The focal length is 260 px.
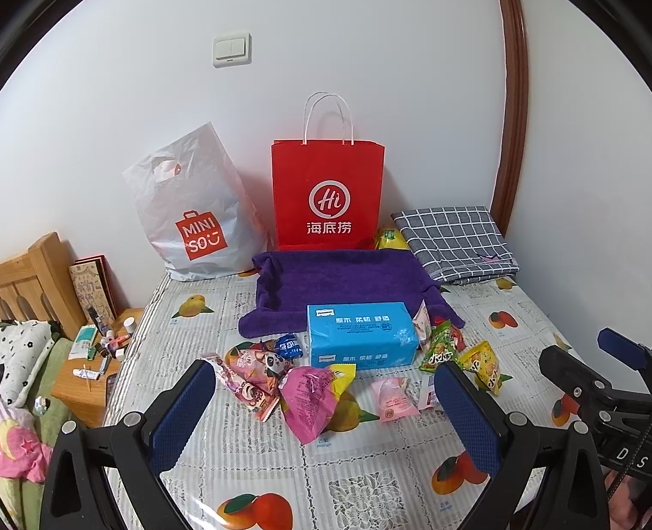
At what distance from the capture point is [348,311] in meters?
0.385

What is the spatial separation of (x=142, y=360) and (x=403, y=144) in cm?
72.7

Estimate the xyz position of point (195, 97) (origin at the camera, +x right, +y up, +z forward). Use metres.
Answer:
(-0.293, 0.389, 0.460)

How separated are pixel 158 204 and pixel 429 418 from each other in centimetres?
57.9

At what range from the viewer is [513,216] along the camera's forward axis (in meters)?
0.693

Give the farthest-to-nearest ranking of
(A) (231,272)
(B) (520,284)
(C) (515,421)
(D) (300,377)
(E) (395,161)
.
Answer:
1. (B) (520,284)
2. (E) (395,161)
3. (A) (231,272)
4. (D) (300,377)
5. (C) (515,421)

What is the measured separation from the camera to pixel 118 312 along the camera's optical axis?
2.242 feet

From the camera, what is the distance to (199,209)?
1.484 ft

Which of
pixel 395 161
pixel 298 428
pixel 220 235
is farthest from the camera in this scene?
pixel 395 161

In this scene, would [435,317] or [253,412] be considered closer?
[253,412]

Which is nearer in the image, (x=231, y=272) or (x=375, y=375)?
(x=375, y=375)

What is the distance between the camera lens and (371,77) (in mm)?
496

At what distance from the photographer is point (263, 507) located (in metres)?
0.183

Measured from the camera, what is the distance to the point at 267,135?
0.541m

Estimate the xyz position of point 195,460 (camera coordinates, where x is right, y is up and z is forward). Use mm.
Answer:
(-157, -229, 221)

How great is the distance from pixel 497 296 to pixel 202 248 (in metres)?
0.664

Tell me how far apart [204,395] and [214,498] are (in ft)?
0.768

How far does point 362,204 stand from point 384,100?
27.4 centimetres

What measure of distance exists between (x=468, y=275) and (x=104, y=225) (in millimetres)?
982

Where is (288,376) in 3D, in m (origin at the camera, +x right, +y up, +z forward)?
(-0.045, -0.134, 0.296)

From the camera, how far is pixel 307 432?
24.0 centimetres

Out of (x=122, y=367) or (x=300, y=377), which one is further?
(x=122, y=367)

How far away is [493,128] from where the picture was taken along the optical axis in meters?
0.605
